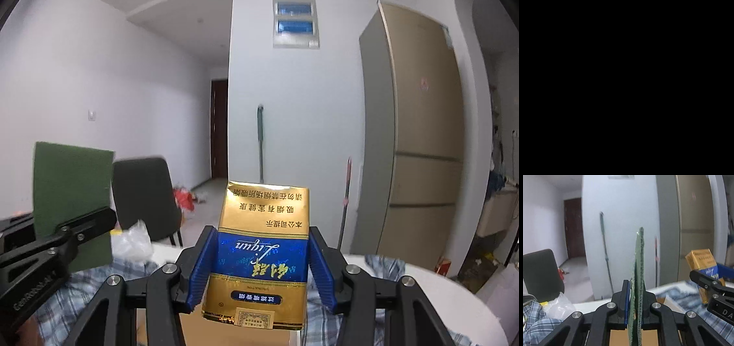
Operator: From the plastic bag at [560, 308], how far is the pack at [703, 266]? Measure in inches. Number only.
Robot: 16.1
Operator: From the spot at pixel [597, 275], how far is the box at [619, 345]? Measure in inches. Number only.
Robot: 48.9
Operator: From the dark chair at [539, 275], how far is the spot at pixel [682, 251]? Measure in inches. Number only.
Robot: 51.8
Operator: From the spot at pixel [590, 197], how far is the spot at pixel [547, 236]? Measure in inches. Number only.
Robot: 76.2
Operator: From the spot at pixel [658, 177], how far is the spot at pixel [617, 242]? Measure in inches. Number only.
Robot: 39.2
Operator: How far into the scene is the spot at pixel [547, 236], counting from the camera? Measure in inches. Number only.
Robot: 88.4
